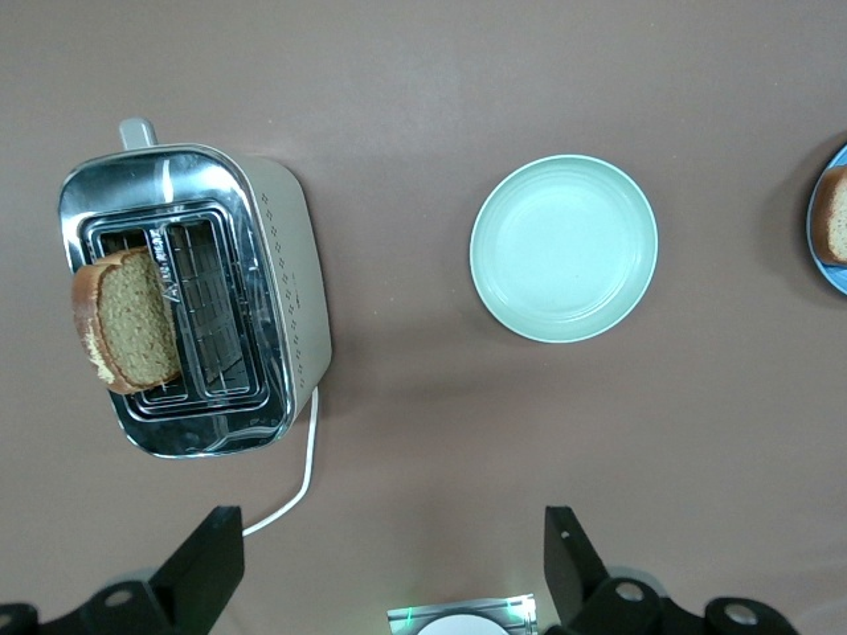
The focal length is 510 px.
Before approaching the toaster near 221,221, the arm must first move 14.4 cm left and 11.9 cm up.
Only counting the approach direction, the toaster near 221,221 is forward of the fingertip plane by 22.9 cm.
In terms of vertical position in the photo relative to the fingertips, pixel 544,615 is further down.
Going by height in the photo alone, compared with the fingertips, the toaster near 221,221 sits higher.
